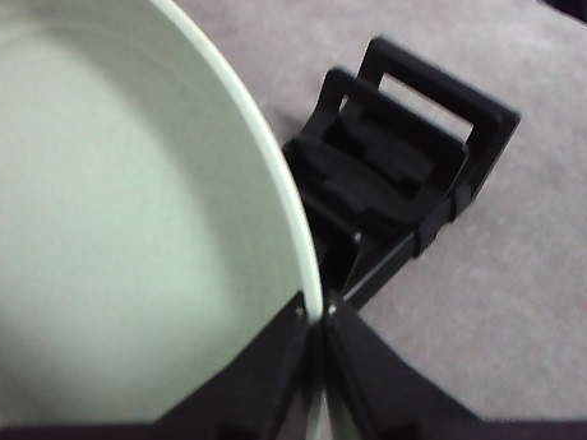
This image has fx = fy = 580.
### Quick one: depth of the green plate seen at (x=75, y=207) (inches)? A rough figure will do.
approx. 6 inches

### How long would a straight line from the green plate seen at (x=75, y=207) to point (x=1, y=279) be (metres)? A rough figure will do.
approx. 0.03 metres

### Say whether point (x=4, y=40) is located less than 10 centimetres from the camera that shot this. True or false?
false

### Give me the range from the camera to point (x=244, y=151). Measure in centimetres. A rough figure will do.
approx. 13 centimetres

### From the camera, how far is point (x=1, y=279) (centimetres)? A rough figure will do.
approx. 18 centimetres

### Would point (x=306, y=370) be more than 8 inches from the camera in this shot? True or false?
false

